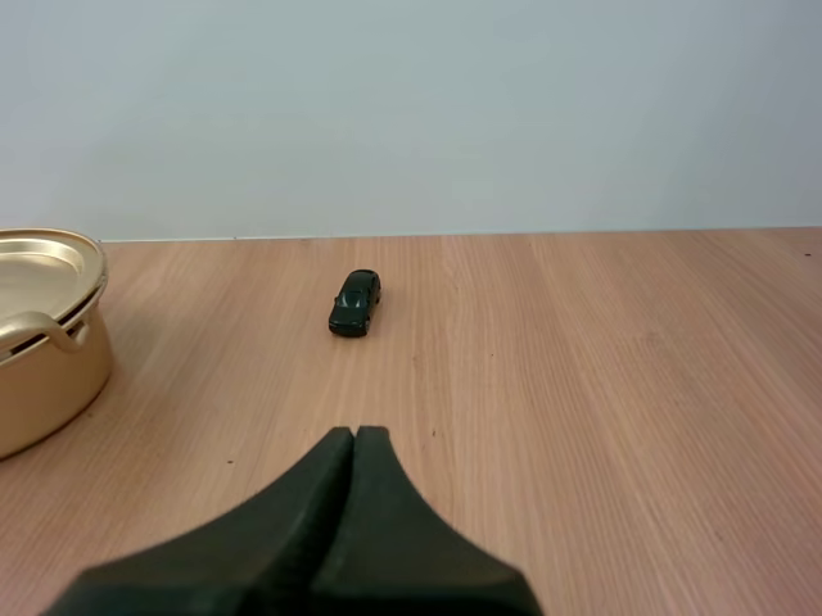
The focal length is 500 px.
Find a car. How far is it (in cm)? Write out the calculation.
Pixel: (361, 291)
Edges: (337, 295), (373, 309)
Size in pixels = √((373 − 337)² + (309 − 295)²) = 39 px
Real size ≈ 2.9 cm
Depth = focal length × real size ÷ size in pixels = 500 × 2.9 ÷ 39 = 37.2 cm
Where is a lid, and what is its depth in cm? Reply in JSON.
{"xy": [53, 268], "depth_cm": 31.5}
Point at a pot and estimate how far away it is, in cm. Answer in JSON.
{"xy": [55, 347], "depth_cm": 25.9}
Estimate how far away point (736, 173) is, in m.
0.450
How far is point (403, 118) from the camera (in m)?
0.424
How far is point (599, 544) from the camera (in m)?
0.226
